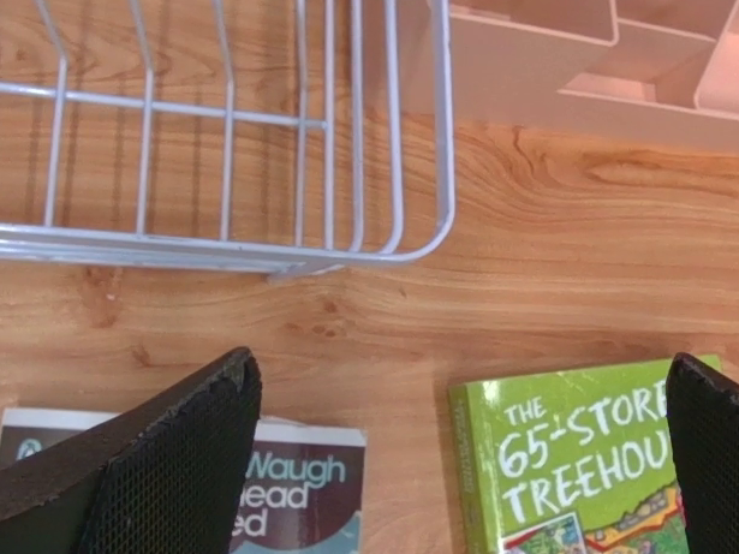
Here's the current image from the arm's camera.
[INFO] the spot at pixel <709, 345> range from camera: 396 mm.
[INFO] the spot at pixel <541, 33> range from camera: 298 mm.
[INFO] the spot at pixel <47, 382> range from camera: 304 mm.
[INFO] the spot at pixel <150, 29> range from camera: 344 mm.
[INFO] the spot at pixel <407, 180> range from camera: 363 mm.
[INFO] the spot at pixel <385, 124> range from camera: 366 mm.
